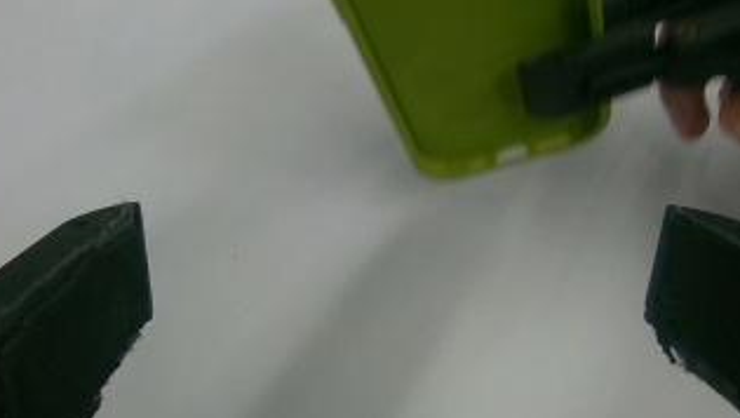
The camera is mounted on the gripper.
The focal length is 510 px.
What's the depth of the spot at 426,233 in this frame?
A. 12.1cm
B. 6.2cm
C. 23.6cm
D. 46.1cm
C

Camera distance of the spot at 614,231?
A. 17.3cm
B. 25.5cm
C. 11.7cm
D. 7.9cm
B

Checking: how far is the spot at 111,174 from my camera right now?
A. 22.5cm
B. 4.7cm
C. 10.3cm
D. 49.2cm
A

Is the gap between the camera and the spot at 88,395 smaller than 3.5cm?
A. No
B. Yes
A

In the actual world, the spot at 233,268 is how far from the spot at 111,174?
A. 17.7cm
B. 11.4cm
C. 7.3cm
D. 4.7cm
C

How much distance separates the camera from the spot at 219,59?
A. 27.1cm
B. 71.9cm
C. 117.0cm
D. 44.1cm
A

